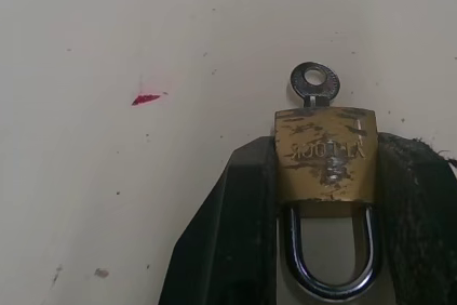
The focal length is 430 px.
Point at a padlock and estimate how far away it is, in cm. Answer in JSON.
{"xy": [326, 145], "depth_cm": 9.1}
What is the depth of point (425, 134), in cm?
10.9
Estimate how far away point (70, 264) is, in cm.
9.5
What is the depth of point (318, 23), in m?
0.125
